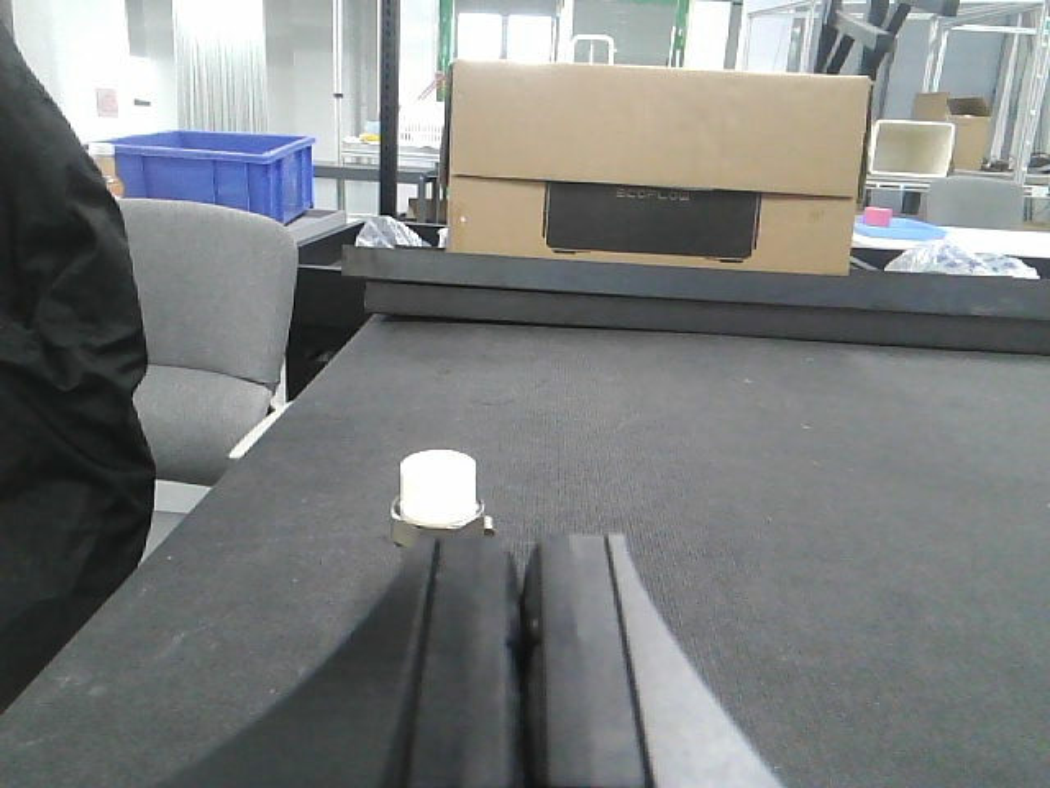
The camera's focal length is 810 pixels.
Of the left or right border of the picture, which does the blue crate at (260,173) sit nearer to?
Left.
Of the two sideways gaps around the blue crate at (260,173), is the gap to the left border the smaller one?
Yes.
